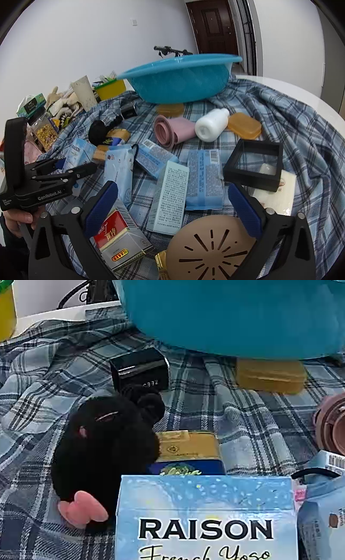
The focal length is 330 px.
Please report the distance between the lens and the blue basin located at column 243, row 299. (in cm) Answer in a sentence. It's 22.5 cm away.
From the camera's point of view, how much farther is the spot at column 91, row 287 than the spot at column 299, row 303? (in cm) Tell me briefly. By about 84.6 cm.
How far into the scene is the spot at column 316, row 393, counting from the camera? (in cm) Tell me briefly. Roughly 27.4 cm.
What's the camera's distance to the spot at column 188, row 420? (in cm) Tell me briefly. Close to 24.4 cm.
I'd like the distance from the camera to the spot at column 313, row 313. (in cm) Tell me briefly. Estimated at 22.5 cm.
